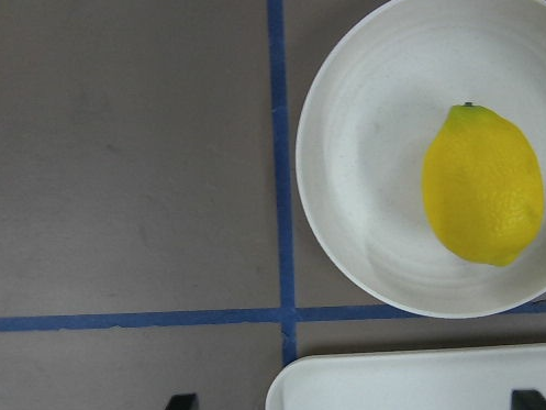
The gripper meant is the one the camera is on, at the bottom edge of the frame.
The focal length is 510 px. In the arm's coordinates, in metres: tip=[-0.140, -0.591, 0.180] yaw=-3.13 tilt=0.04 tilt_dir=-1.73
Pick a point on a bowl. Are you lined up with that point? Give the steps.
Bowl: at (486, 44)
Spot straight below the gripper: (331, 286)
Gap right in the image: about 0.097 m
Gap up in the image: about 0.152 m
Image right, in the arm's axes = (cos(yaw), sin(yaw)) = (cos(-3.13), sin(-3.13)) = (-1.000, -0.012)
Image up, in the arm's axes = (-sin(yaw), cos(yaw)) = (0.012, -1.000)
Move = gap right * image right + gap up * image up = 0.097 * (-1.000, -0.012) + 0.152 * (0.012, -1.000) = (-0.095, -0.153) m
New position = tip + move = (-0.140, -0.591) + (-0.095, -0.153) = (-0.235, -0.744) m
Distance to move = sqrt((-0.095)^2 + (-0.153)^2) = 0.180 m
Lined up (within 0.02 m)? 0.180 >= 0.02, so no
